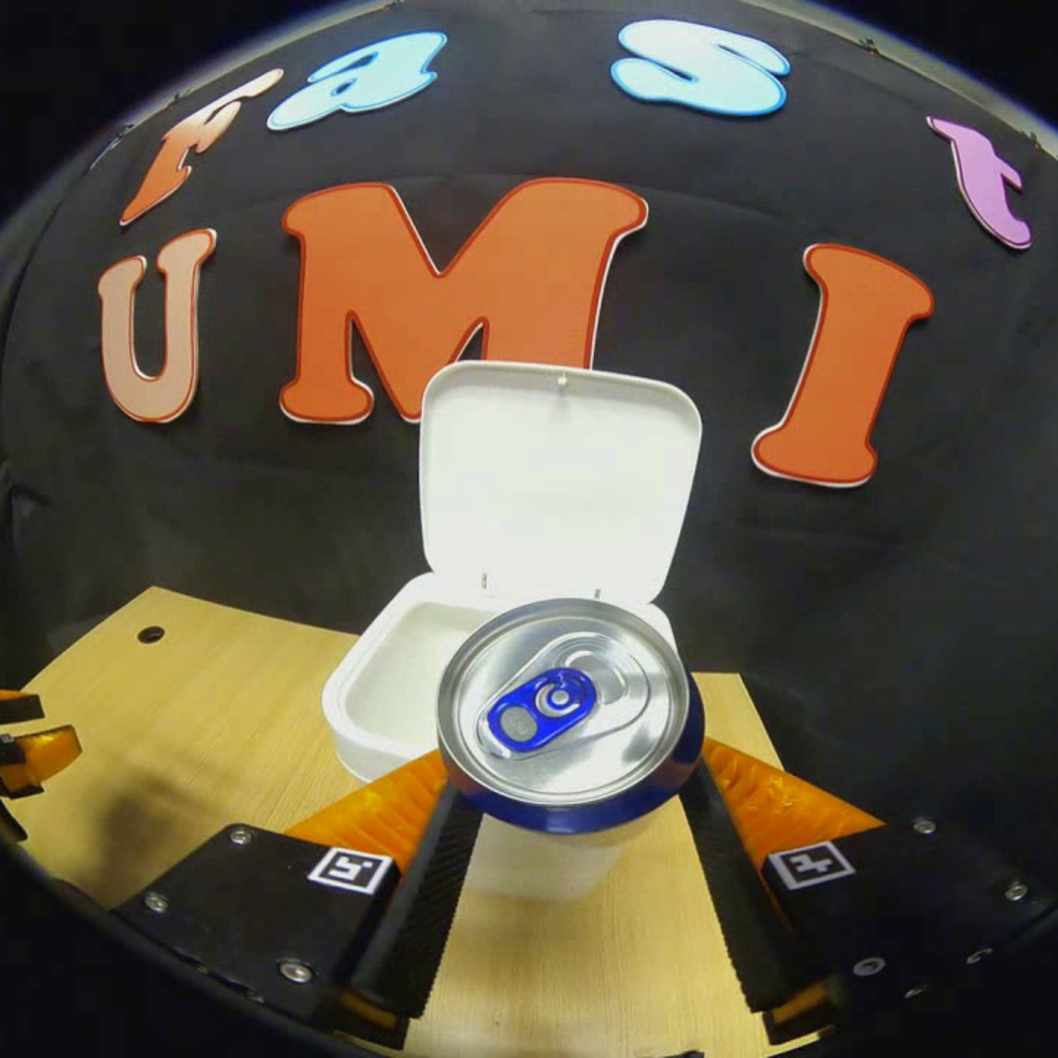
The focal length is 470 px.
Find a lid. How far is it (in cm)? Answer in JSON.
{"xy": [560, 445], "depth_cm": 30.9}
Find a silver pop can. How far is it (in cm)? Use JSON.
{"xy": [566, 685], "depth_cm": 9.2}
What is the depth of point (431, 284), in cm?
35.4
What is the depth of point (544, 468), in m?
0.318
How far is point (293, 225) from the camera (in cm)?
30.0
